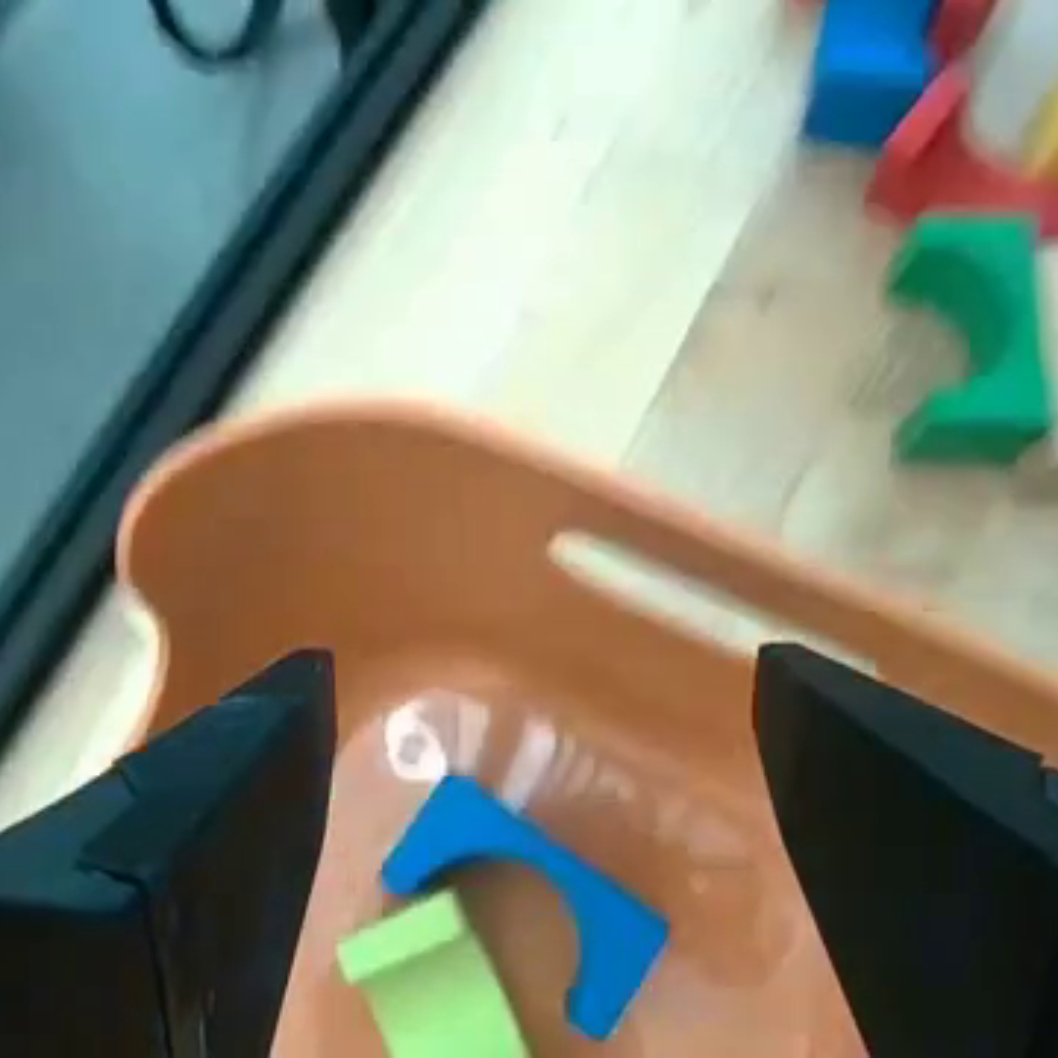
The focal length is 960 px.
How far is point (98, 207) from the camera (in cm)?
128.5
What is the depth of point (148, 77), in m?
1.336
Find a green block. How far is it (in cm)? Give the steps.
Location: (965, 260)
Edges: (966, 214), (975, 461)
Span in pixels = sqrt((975 - 966)^2 + (461 - 214)^2) = 247 px
Real span: about 6.6 cm
Distance = focal length * real span / span in pixels = 960 * 6.6 / 247 = 25.7 cm
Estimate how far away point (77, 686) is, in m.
0.265
